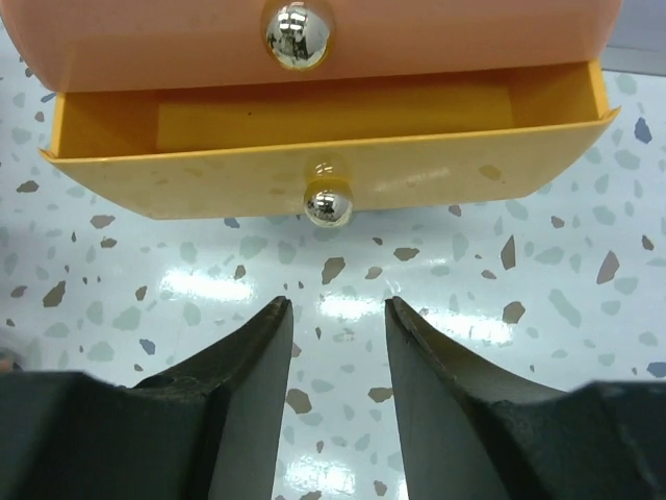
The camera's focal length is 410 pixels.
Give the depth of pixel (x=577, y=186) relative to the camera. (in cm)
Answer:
That's 32.0cm.
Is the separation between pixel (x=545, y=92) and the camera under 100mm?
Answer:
No
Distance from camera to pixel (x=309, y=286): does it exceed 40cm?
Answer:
No
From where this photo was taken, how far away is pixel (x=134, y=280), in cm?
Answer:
That's 33.1cm.
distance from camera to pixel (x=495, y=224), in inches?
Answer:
Estimated at 12.6in.
